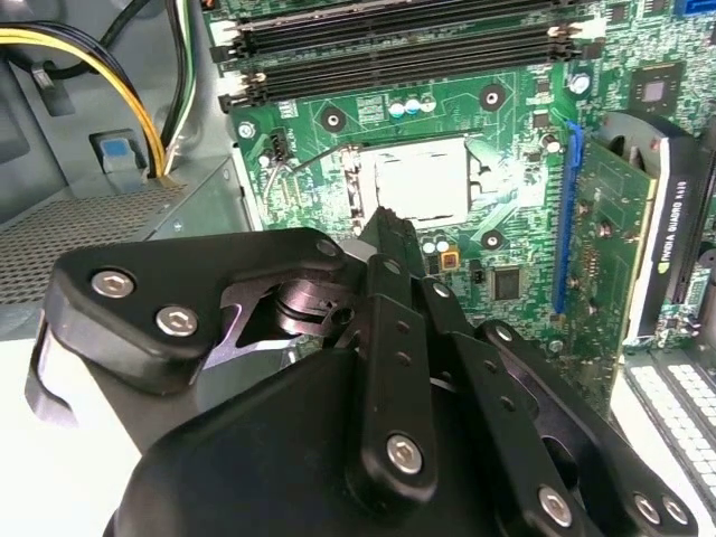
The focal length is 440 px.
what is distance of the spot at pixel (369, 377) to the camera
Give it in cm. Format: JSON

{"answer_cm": 7.6}

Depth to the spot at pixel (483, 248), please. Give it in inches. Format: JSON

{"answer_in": 9.7}

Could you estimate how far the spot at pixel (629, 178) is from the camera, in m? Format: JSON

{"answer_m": 0.161}

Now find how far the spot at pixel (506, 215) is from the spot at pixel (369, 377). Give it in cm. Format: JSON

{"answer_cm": 18.2}

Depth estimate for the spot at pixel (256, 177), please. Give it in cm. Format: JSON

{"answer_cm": 23.2}

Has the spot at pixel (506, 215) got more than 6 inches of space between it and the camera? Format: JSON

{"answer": true}

